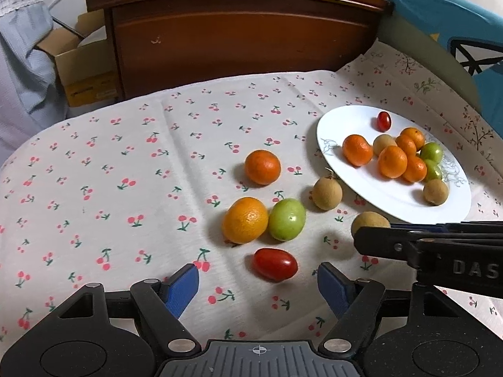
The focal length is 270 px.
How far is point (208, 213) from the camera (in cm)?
21.2
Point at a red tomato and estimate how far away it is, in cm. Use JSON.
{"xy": [275, 264], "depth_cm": 17.5}
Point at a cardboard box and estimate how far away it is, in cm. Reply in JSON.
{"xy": [82, 65], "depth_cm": 38.0}
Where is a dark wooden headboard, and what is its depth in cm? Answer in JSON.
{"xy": [242, 33], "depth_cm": 34.7}
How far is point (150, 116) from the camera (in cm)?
29.1
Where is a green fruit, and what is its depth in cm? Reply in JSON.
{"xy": [287, 219], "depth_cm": 19.3}
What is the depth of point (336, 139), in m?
0.282
